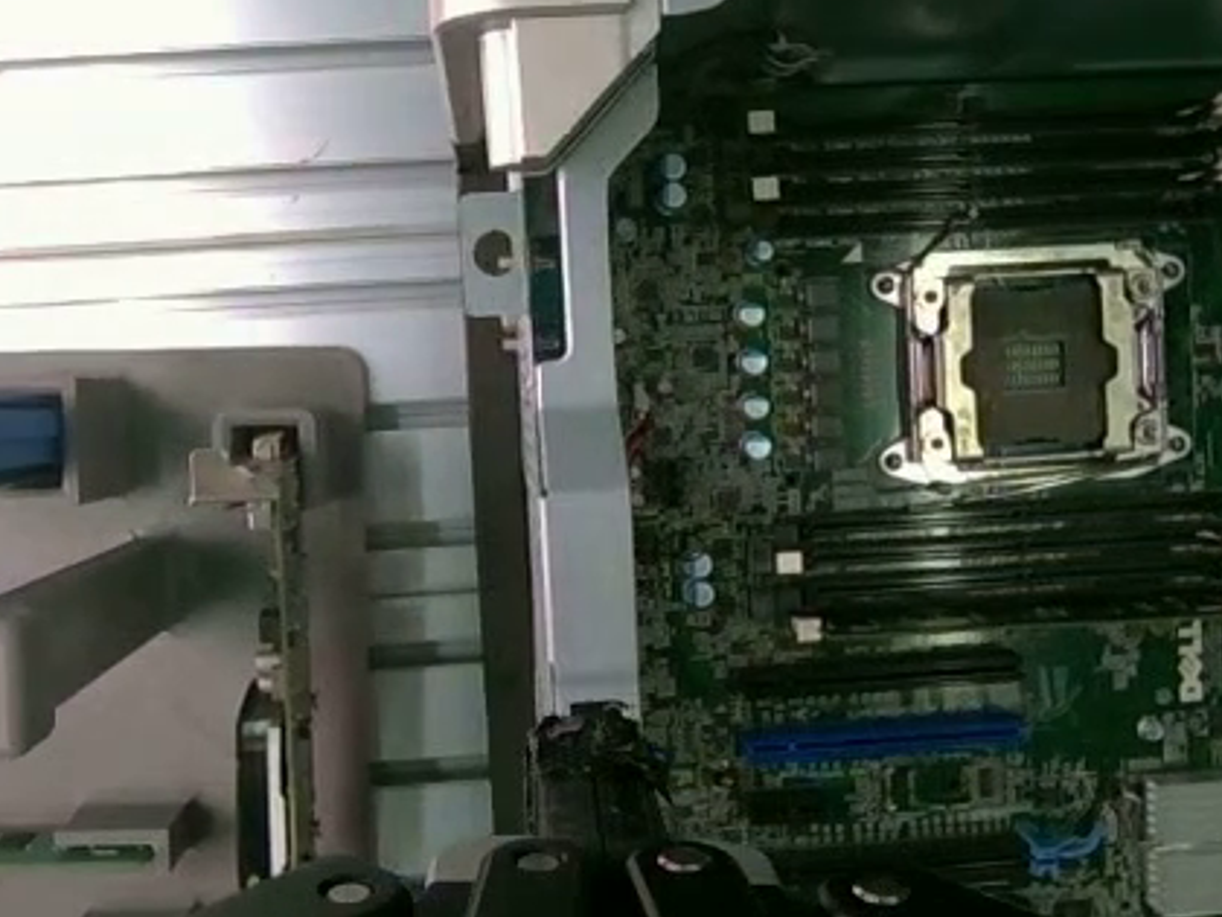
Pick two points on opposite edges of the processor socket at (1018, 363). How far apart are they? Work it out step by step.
Actual size ≈ 8.5 cm
Opposite edges: (902, 368), (1163, 357)
Size in pixels = √((1163 − 902)² + (368 − 357)²) = 261 px
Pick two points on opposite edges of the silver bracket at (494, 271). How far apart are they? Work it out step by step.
Actual size ≈ 2.4 cm
Opposite edges: (494, 193), (494, 315)
Size in pixels = 315 − 193 = 122 px
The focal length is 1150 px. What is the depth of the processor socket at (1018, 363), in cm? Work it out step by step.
Distance = focal length × actual size / size in pixels = 1150 × 8.5 / 261 = 37.5 cm
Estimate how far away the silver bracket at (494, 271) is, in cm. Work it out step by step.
Distance = focal length × actual size / size in pixels = 1150 × 2.4 / 122 = 22.6 cm
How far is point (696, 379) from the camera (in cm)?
36.3
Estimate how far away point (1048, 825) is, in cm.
37.3
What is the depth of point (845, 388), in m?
0.36
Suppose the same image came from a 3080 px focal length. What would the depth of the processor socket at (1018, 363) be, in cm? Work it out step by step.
Distance = focal length × actual size / size in pixels = 3080 × 8.5 / 261 = 100.3 cm
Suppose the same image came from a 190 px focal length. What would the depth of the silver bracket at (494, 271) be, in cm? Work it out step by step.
Distance = focal length × actual size / size in pixels = 190 × 2.4 / 122 = 3.7 cm
